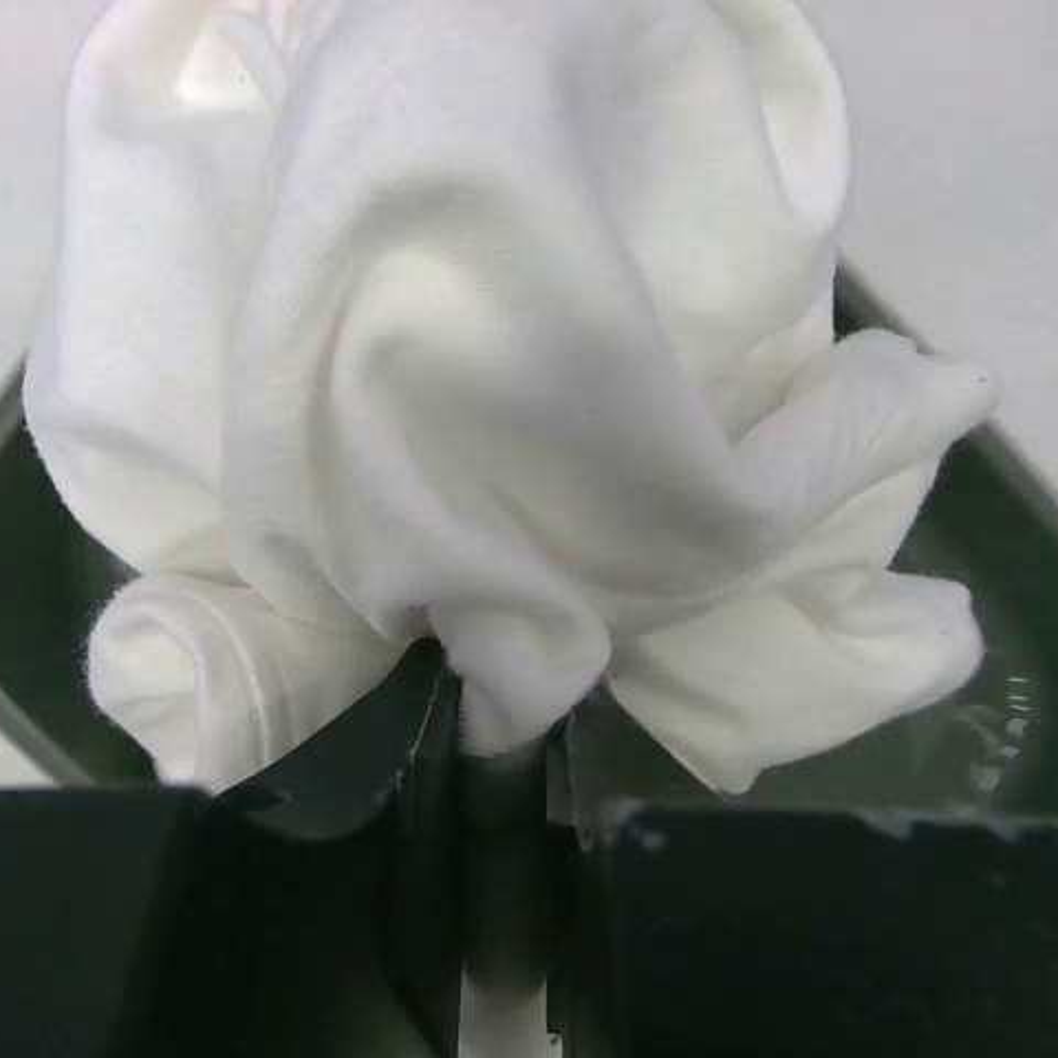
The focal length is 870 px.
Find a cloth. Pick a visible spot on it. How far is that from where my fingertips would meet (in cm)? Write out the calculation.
Where the fingertips would meet: at (512, 639), depth ≈ 14.9 cm
Cloth: at (437, 336), depth ≈ 10.4 cm
Ahead = object depth - fingertip depth = 10.4 - 14.9 = -4.5 cm
Right of the fingertips ≈ -0.8 cm
Down from the fingertips ≈ -4.1 cm
Distance = √(ahead² + right² + down²) = √((-4.5)² + (-0.8)² + (-4.1)²) = 6.1 cm
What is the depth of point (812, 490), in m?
0.12
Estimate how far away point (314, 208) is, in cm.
9.9
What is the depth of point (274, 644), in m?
0.13
